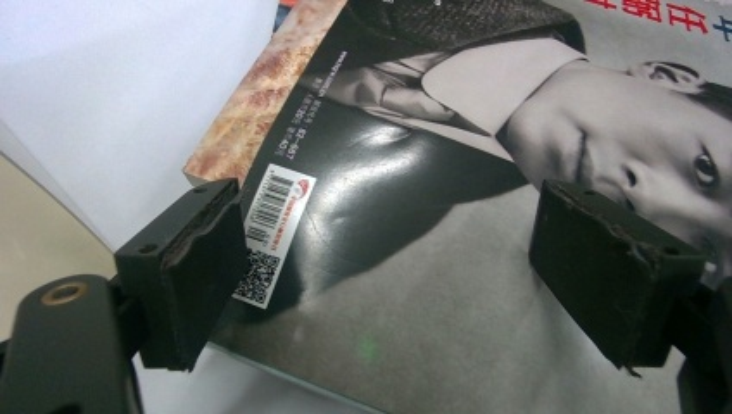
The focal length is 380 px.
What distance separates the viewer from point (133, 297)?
0.065 meters

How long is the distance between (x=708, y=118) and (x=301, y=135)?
0.151m

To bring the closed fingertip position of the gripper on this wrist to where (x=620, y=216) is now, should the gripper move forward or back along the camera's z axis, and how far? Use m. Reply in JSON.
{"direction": "back", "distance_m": 0.036}

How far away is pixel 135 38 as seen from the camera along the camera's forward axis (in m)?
0.180

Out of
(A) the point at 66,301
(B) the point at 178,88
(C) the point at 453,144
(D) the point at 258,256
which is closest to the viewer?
(A) the point at 66,301

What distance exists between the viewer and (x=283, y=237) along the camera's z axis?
0.106 metres

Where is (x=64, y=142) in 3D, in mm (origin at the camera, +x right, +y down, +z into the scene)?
(-120, -26, 149)

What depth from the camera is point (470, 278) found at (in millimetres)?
110

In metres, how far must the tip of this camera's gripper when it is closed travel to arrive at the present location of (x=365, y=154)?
0.024

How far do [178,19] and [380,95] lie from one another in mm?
128

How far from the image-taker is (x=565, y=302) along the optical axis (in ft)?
0.277

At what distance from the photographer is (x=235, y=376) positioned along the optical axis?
11.4 cm

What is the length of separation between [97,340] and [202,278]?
2.2 cm

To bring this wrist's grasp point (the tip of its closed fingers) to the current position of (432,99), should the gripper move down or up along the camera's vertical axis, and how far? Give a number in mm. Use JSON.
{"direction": "up", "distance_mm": 41}

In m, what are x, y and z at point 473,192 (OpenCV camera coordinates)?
(0.035, -0.005, 0.121)

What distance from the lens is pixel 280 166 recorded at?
115 millimetres

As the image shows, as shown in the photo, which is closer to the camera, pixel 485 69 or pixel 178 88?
pixel 485 69

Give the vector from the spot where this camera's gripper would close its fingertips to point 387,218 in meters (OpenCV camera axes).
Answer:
(-0.003, 0.002, 0.003)

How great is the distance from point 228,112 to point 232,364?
0.080 meters

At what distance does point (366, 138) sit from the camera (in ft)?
0.407

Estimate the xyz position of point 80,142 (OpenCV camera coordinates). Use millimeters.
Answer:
(-115, -26, 149)

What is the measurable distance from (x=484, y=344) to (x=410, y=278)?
2.7 centimetres

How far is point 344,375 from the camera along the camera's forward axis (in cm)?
9.8

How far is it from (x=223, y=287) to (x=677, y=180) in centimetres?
14.6

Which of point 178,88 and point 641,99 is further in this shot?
point 178,88

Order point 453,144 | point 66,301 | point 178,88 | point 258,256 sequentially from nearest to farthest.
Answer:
point 66,301, point 258,256, point 453,144, point 178,88

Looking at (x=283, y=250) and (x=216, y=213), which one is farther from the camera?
(x=283, y=250)
